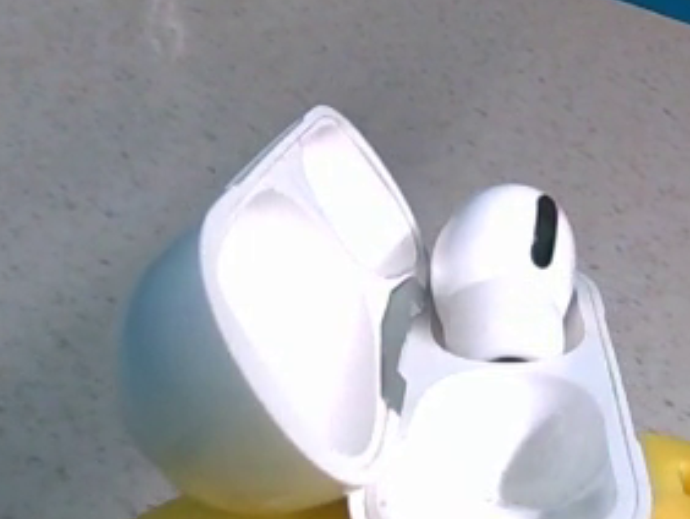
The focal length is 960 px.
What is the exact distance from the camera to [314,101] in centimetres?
53.3

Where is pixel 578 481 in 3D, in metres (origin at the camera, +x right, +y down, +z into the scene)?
(0.017, 0.016, 0.072)

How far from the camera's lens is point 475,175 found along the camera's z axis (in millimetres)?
495

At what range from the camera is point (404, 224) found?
4.07 inches

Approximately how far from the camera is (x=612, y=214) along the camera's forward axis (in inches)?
18.88

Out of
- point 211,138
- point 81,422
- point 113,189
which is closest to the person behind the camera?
point 81,422

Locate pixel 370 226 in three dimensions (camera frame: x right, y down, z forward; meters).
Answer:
(0.003, -0.003, 0.097)

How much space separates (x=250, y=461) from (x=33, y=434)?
0.326 m

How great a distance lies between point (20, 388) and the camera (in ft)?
1.246

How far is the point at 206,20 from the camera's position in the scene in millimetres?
587

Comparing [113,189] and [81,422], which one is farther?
[113,189]

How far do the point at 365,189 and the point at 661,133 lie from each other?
18.95 inches

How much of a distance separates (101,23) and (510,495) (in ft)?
1.799

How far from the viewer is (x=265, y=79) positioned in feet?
1.787

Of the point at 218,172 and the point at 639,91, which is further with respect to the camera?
the point at 639,91

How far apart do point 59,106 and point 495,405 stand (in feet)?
1.535

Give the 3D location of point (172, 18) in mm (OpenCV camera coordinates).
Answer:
(-104, -147, 586)

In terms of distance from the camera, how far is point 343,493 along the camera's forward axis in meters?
0.065

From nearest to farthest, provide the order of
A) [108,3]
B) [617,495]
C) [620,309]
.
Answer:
[617,495] → [620,309] → [108,3]

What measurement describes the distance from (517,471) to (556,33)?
1.905 ft

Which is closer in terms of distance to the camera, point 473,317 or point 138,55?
point 473,317

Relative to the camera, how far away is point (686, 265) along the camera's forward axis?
1.493 ft

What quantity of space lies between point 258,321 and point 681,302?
40.8 centimetres
